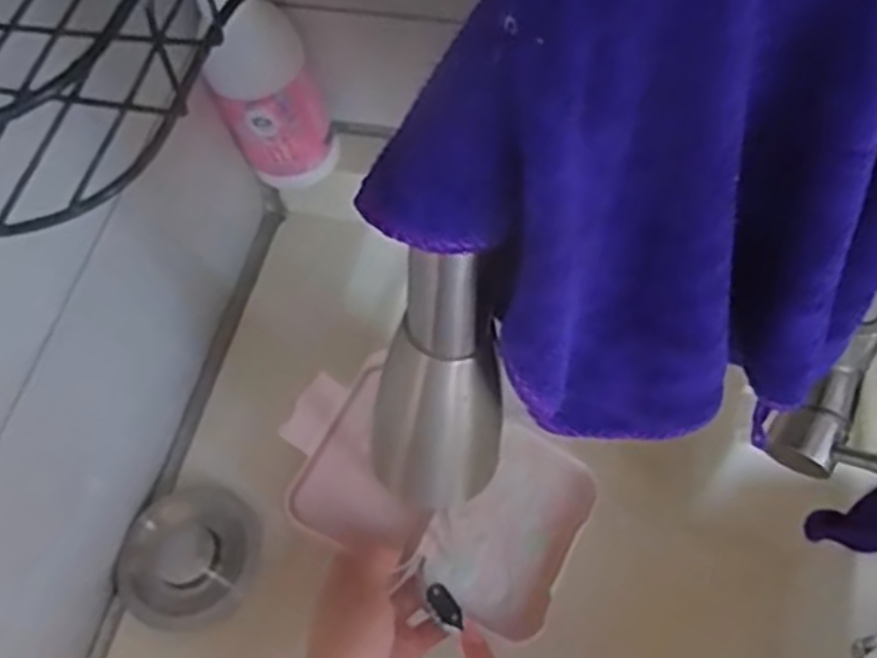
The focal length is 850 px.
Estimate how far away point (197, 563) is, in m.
0.490
